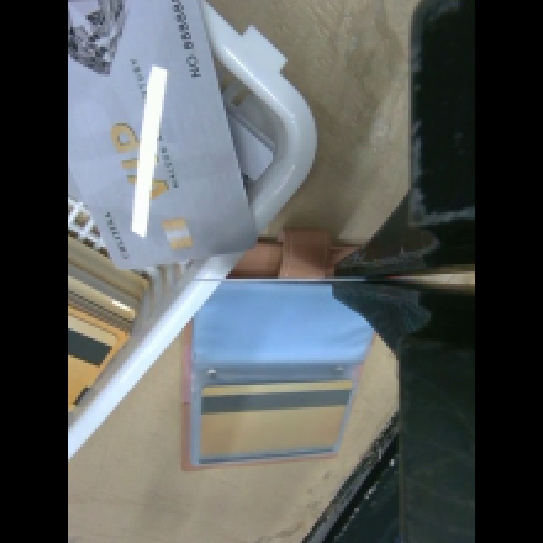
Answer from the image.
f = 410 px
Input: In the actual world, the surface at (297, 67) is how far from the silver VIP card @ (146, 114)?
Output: roughly 6.8 cm
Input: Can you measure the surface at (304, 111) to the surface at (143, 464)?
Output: roughly 23.2 cm
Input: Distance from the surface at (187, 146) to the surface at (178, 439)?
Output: roughly 18.9 cm
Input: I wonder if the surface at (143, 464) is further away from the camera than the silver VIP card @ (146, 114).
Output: yes
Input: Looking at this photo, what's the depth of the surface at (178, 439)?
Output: roughly 25.0 cm
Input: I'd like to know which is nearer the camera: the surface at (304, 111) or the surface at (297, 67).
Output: the surface at (304, 111)
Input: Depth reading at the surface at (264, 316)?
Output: roughly 19.9 cm
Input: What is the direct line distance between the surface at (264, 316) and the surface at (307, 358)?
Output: roughly 3.9 cm
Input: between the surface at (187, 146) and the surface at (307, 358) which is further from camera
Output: the surface at (307, 358)
